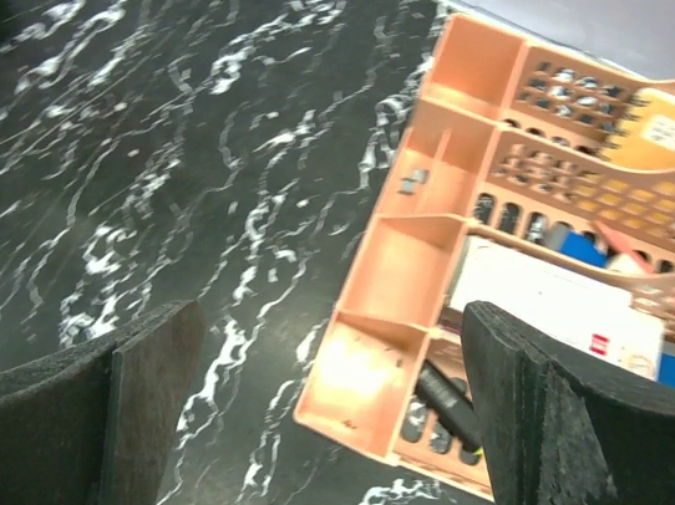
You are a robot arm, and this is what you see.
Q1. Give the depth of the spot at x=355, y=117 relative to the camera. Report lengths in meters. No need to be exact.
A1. Roughly 0.45 meters.

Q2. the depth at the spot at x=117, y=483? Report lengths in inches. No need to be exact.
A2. I'd estimate 4 inches.

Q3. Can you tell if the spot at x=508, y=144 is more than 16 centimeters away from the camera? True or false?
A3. true

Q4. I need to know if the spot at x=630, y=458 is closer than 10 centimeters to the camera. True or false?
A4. true

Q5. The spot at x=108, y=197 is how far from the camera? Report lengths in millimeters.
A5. Looks like 420 millimeters.

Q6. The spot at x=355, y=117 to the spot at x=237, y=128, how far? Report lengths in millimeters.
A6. They're about 107 millimeters apart.

